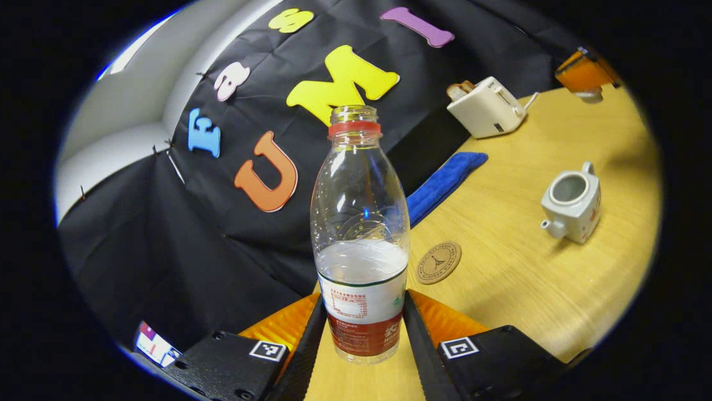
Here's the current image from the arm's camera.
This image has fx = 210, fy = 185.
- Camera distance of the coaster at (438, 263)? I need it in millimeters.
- It's 310 millimeters away.
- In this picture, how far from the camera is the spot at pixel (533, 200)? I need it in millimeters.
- About 229 millimeters.
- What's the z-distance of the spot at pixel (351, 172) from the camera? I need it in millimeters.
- It's roughly 102 millimeters from the lens.
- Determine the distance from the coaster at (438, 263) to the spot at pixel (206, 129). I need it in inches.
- Close to 46.0 inches.
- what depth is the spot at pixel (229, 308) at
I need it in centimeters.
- Estimated at 59.3 centimeters.
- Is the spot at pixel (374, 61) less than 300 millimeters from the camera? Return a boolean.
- false
